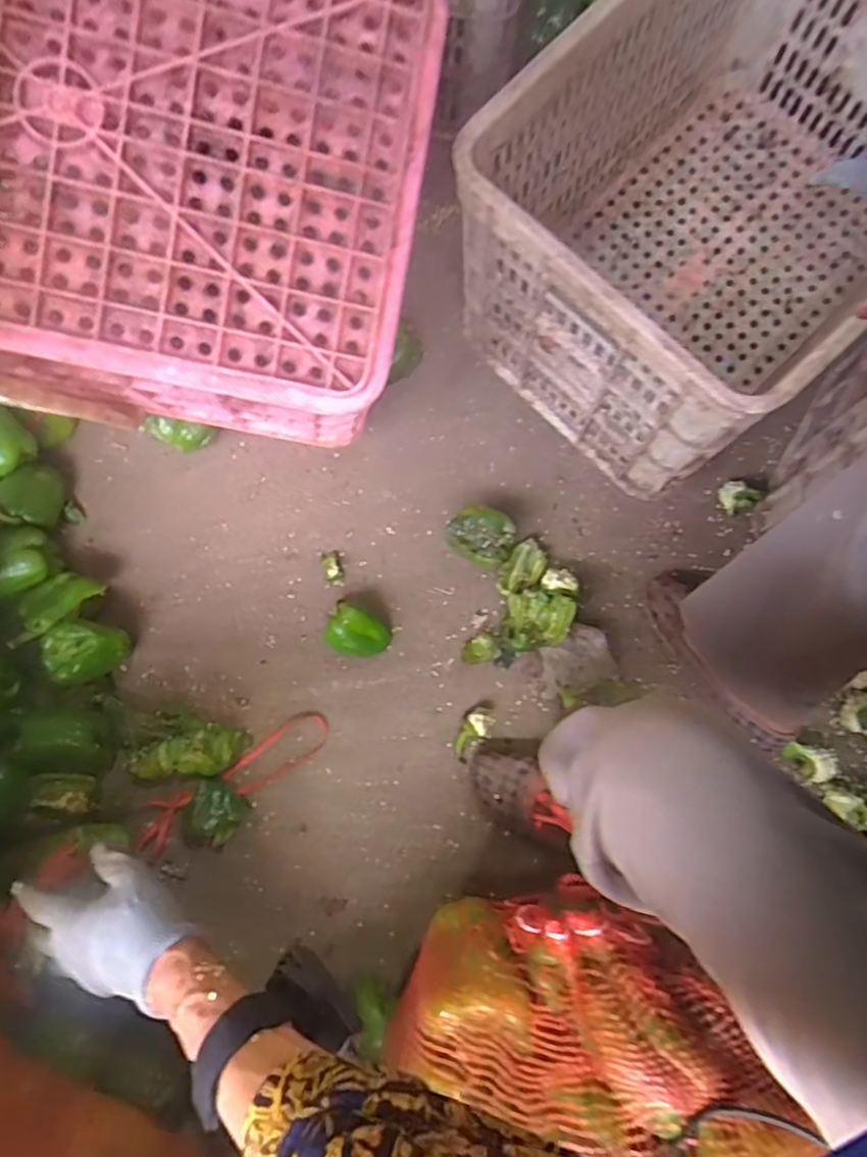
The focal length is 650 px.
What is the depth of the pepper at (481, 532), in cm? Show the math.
Edges: (453, 516), (510, 552)
Physical span ≈ 8.4 cm
Span in pixels = √((510 - 453)² + (552 - 516)²) = 67 px
Distance = focal length × physical span / span in pixels = 650 × 8.4 / 67 = 81.5 cm
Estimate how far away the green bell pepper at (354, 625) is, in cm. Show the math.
Edges: (323, 632), (392, 632)
Physical span ≈ 8.1 cm
Span in pixels = 392 - 323 = 69 px
Distance = focal length × physical span / span in pixels = 650 × 8.1 / 69 = 76.3 cm
